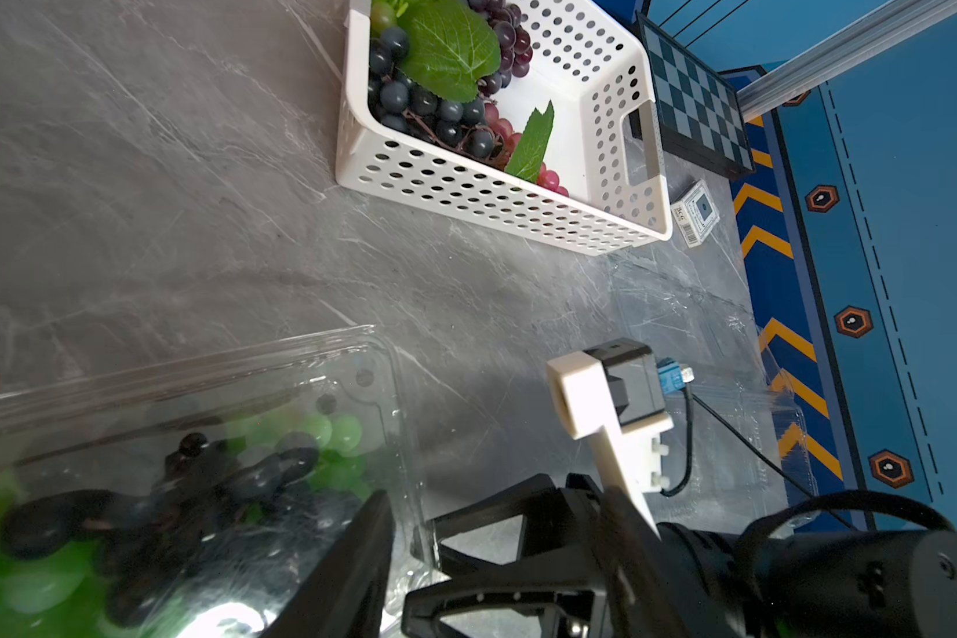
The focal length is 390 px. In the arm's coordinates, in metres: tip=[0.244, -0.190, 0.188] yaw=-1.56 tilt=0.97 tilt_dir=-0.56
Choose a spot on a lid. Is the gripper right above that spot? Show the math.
Lid: pixel (196, 380)
Going straight down, the gripper lands at: (321, 459)
Error right in the picture ≈ -0.063 m
Error up in the picture ≈ 0.038 m
Picture right, in the arm's axes = (cos(yaw), sin(yaw)) = (cos(-1.56), sin(-1.56)) = (0.011, -1.000)
Picture up, in the arm's axes = (-sin(yaw), cos(yaw)) = (1.000, 0.011)
Move = error right × picture right + error up × picture up = -0.063 × (0.011, -1.000) + 0.038 × (1.000, 0.011) = (0.037, 0.063) m
Target = tip + move = (0.244, -0.190) + (0.037, 0.063) = (0.281, -0.127) m
Distance to move = √(0.037² + 0.063²) = 0.073 m
Lined up (within 0.02 m)? 0.073 ≥ 0.02, so no
